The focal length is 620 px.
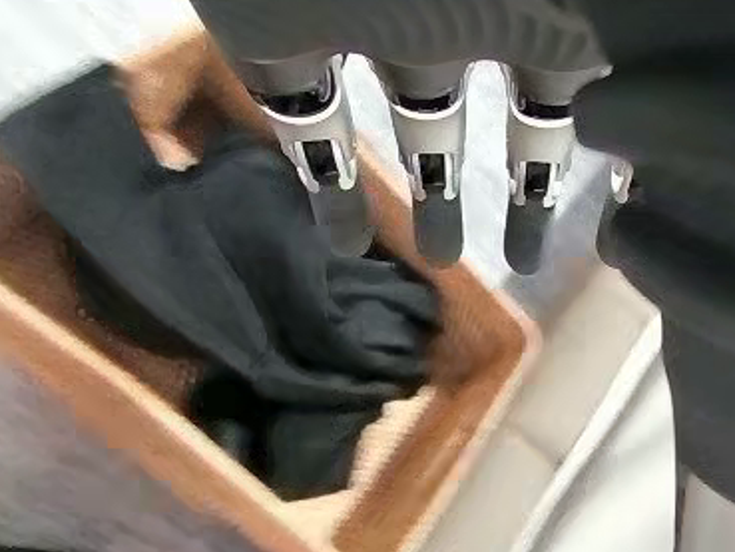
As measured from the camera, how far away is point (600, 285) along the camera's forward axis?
0.63 m

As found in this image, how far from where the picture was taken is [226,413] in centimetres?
46.6

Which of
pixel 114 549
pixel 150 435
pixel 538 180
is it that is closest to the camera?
pixel 538 180

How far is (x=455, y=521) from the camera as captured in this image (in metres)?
0.46

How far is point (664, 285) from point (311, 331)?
403mm

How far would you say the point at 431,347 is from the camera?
22.59 inches

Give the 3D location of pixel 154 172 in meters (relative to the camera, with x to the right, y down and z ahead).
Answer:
(-0.139, -0.065, 0.468)

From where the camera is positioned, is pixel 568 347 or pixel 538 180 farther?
pixel 568 347

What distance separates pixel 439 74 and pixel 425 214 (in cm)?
5.7

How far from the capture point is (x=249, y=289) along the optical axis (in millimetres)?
456

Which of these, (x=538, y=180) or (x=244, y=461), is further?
(x=244, y=461)

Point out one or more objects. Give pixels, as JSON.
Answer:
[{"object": "black garment", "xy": [210, 256]}]

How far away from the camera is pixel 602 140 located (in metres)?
0.06

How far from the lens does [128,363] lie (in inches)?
18.97

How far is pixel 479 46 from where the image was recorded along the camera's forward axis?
0.271 ft

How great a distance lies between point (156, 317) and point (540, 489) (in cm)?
32.1

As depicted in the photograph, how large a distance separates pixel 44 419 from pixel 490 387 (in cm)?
38.9

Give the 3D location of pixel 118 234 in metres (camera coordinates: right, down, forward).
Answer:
(-0.157, -0.023, 0.446)
